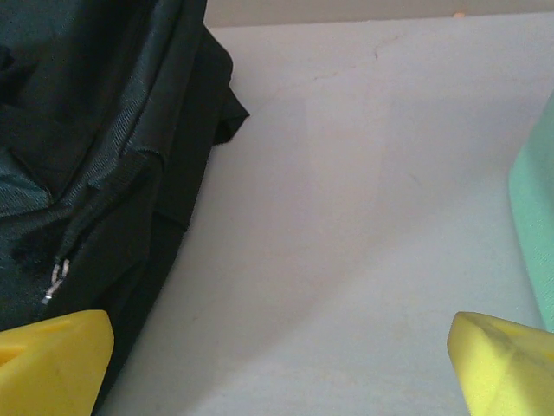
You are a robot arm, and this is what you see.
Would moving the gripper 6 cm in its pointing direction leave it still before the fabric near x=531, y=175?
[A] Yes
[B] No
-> [A] Yes
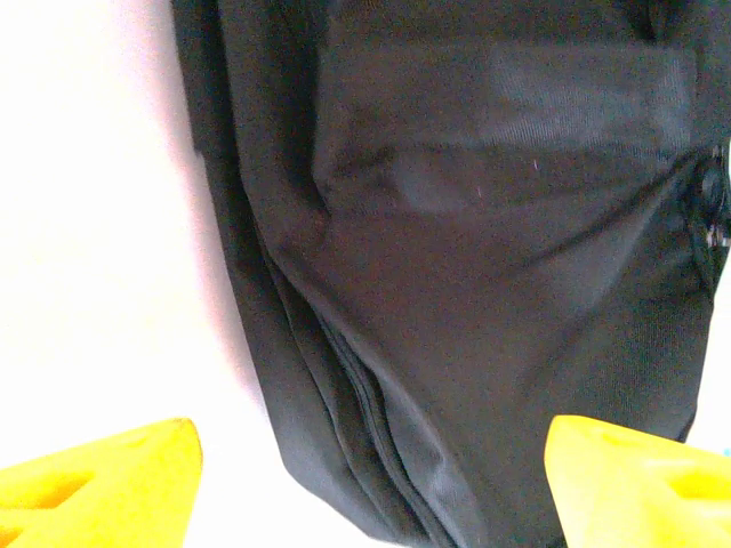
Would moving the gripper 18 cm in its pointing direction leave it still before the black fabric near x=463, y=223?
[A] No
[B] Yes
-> [A] No
